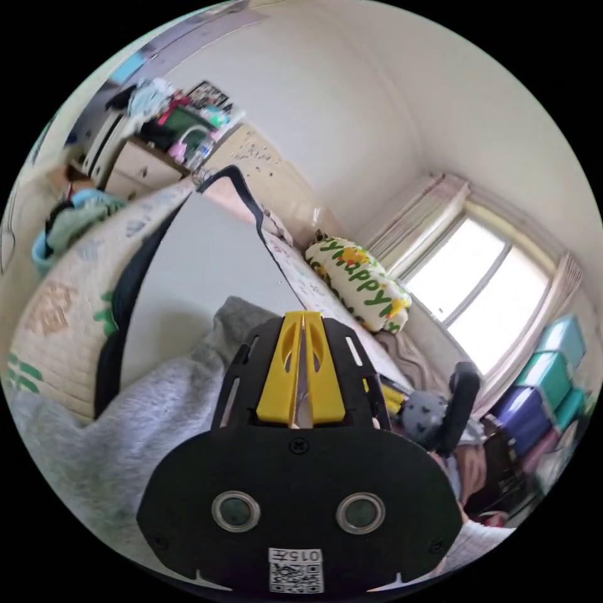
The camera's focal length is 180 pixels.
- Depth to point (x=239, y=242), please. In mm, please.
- around 621 mm
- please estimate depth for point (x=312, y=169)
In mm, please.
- around 1517 mm
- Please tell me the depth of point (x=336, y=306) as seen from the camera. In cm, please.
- around 109.7 cm
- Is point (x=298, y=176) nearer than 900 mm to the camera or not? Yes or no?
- no
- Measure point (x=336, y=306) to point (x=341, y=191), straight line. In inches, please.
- around 61.1 in
